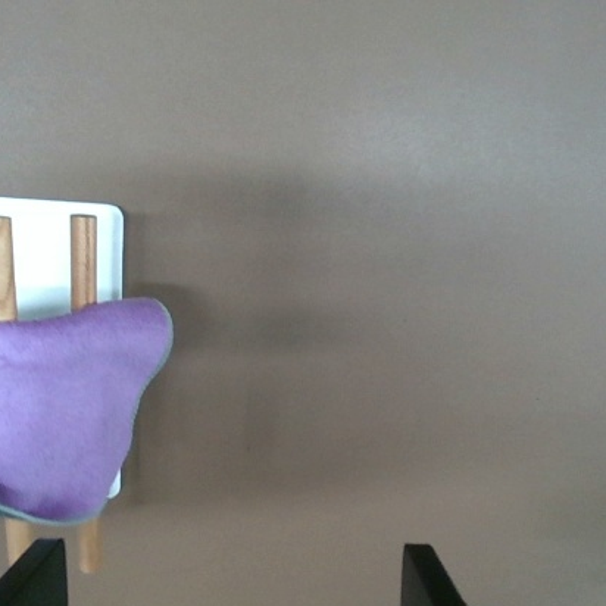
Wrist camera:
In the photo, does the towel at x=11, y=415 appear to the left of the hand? yes
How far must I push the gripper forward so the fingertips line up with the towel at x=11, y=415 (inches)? 5.8 inches
